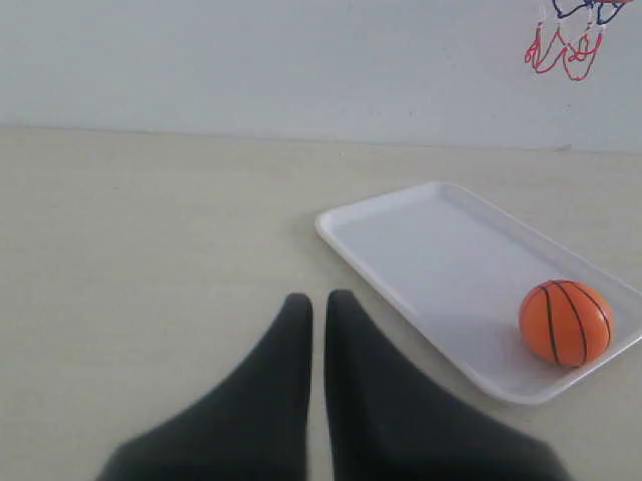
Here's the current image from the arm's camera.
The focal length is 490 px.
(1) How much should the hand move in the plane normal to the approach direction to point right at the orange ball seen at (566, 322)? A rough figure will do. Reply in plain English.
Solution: The gripper should go 17cm right and 11cm down.
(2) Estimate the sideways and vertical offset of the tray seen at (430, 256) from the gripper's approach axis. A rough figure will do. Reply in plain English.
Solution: It's 11cm right and 13cm down.
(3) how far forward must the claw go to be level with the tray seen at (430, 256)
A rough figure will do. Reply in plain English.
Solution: Around 33cm to go.
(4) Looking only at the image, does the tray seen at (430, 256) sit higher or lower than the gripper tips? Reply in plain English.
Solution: In the image, the tray seen at (430, 256) appears higher than the gripper tips.
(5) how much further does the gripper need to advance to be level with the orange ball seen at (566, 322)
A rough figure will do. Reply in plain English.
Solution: I'd say 19cm.
